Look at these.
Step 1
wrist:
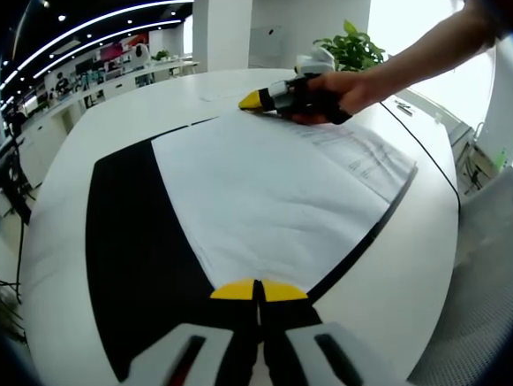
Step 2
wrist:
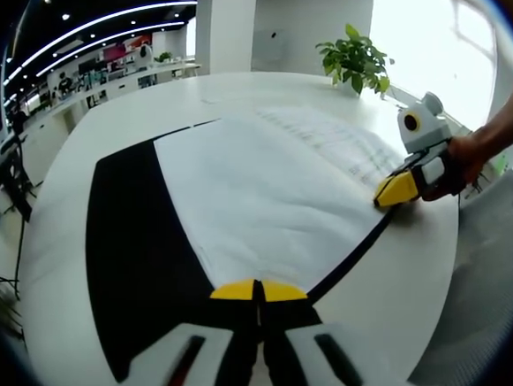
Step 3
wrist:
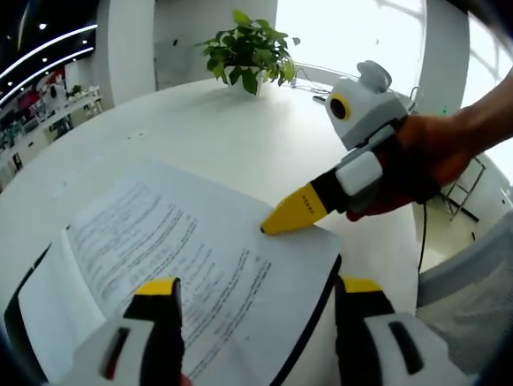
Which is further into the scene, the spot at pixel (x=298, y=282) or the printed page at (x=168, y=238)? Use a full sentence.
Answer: For the spot at pixel (x=298, y=282) versus the printed page at (x=168, y=238), the deeper object is the printed page at (x=168, y=238).
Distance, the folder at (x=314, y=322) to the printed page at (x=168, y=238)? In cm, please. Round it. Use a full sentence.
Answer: As the crow flies, the folder at (x=314, y=322) to the printed page at (x=168, y=238) is 16 centimetres.
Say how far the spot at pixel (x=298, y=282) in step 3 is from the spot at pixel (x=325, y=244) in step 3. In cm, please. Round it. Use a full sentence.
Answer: A string stretched from the spot at pixel (x=298, y=282) in step 3 to the spot at pixel (x=325, y=244) in step 3 would measure 5 centimetres.
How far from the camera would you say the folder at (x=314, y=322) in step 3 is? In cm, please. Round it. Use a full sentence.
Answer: The folder at (x=314, y=322) in step 3 is at a depth of 13 centimetres.
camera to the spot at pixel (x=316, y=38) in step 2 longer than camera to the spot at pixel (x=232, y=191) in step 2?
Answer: yes
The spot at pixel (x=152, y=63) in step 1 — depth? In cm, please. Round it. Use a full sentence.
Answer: The picture puts the spot at pixel (x=152, y=63) in step 1 at a depth of 213 centimetres.
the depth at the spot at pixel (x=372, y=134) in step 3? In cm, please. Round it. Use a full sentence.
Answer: The camera sees the spot at pixel (x=372, y=134) in step 3 at a depth of 14 centimetres.
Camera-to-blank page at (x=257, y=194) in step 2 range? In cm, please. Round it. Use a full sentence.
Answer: From where the picture was taken, the blank page at (x=257, y=194) in step 2 is about 18 centimetres away.
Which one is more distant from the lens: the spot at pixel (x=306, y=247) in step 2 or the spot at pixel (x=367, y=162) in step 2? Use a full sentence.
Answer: Of the pair the spot at pixel (x=306, y=247) in step 2 and the spot at pixel (x=367, y=162) in step 2, the one farther out is the spot at pixel (x=367, y=162) in step 2.
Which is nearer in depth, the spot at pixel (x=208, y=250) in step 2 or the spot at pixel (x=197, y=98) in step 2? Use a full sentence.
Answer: Between the spot at pixel (x=208, y=250) in step 2 and the spot at pixel (x=197, y=98) in step 2, the one more in the foreground is the spot at pixel (x=208, y=250) in step 2.
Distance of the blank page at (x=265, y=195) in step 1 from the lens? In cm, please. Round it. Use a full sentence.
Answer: Along the camera's viewing axis, the blank page at (x=265, y=195) in step 1 is 18 centimetres out.
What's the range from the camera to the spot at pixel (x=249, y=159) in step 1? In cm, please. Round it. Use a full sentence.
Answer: The distance from the camera to the spot at pixel (x=249, y=159) in step 1 is 22 centimetres.
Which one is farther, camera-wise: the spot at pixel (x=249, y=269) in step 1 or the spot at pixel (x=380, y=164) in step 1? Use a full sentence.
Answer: From the camera's viewpoint, the farther of the spot at pixel (x=249, y=269) in step 1 and the spot at pixel (x=380, y=164) in step 1 is the spot at pixel (x=380, y=164) in step 1.
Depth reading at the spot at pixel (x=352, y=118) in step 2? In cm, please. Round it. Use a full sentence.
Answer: Seen from the camera, the spot at pixel (x=352, y=118) in step 2 lies at a depth of 42 centimetres.
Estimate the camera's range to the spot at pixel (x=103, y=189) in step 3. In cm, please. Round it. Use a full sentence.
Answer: The camera sees the spot at pixel (x=103, y=189) in step 3 at a depth of 23 centimetres.
